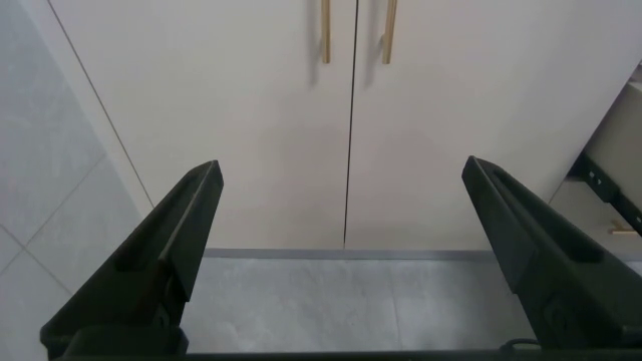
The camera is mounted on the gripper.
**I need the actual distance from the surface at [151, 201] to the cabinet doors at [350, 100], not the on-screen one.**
46 centimetres

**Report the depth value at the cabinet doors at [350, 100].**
52 centimetres

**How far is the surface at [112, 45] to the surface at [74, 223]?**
28 centimetres

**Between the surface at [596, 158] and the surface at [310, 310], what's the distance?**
66 centimetres

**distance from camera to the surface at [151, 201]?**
67 centimetres

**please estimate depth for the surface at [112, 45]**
46 centimetres

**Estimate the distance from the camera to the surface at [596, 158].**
56 centimetres

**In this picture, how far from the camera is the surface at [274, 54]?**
47 centimetres

